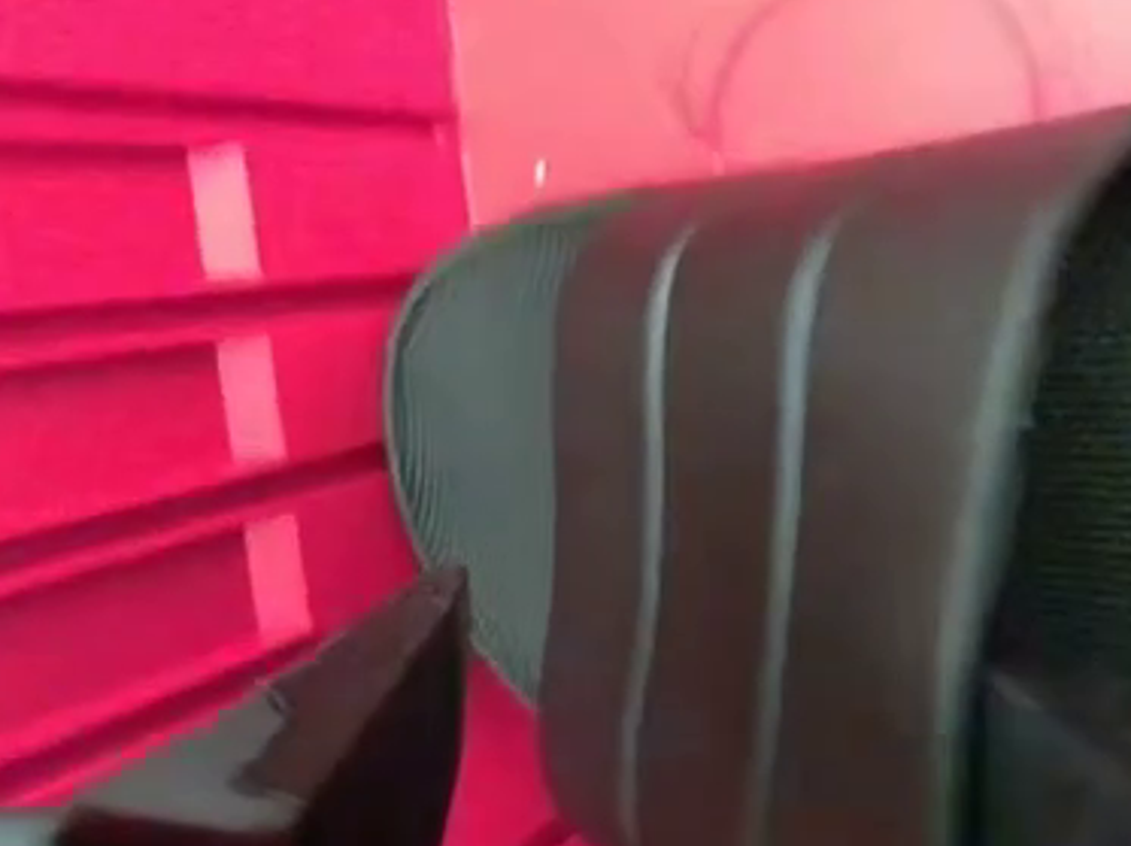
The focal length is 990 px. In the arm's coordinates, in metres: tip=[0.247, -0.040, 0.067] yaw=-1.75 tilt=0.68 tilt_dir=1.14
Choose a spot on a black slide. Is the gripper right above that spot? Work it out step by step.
Black slide: pixel (805, 492)
Going straight down, the gripper lands at: (678, 598)
Offset right in the picture ≈ 0.017 m
Offset up in the picture ≈ 0.015 m
Picture right, in the arm's axes = (cos(yaw), sin(yaw)) = (cos(-1.75), sin(-1.75)) = (-0.178, -0.984)
Picture up, in the arm's axes = (-sin(yaw), cos(yaw)) = (0.984, -0.178)
Move = offset right · picture right + offset up · picture up = 0.017 · (-0.178, -0.984) + 0.015 · (0.984, -0.178) = (0.012, -0.019) m
Goal = tip + move = (0.247, -0.040) + (0.012, -0.019) = (0.259, -0.059) m
Length of the move = √(0.012² + (-0.019)²) = 0.022 m
Lined up (within 0.02 m)? 0.022 ≥ 0.02, so no
